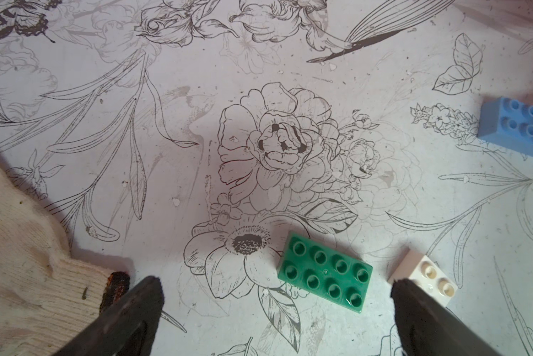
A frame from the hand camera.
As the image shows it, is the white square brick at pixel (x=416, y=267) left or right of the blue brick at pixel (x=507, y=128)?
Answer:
left
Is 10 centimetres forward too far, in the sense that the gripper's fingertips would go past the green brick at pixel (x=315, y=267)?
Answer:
yes
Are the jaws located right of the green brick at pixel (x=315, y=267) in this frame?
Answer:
no
